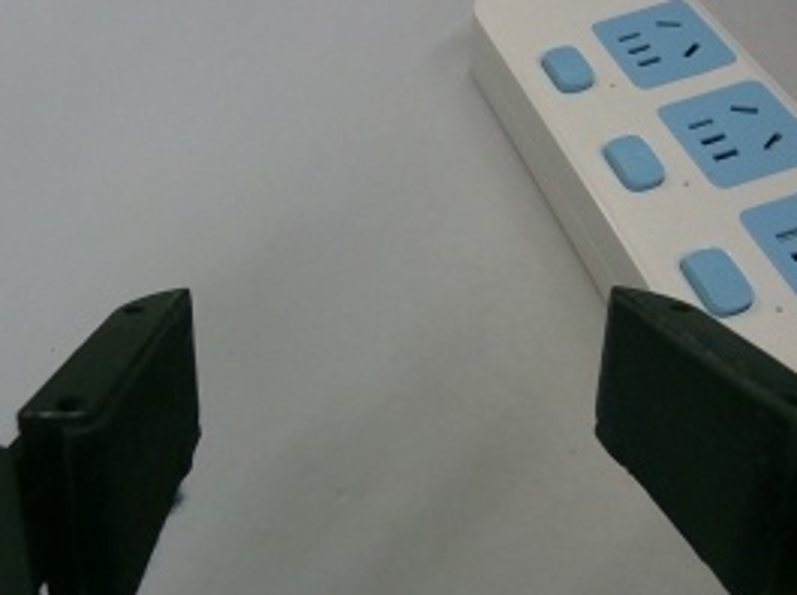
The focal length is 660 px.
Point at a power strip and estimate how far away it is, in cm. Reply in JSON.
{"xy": [717, 208], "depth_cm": 17.8}
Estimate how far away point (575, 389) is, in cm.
18.7
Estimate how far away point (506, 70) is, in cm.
22.0
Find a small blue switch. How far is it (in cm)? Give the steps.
Location: (714, 277)
Edge pixels: (698, 249), (736, 311)
Apparent size = sqrt((736 - 698)**2 + (311 - 249)**2) = 73 px
Actual size ~ 1.8 cm
Depth = focal length * actual size / apparent size = 660 * 1.8 / 73 = 16.3 cm
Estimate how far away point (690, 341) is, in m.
0.083
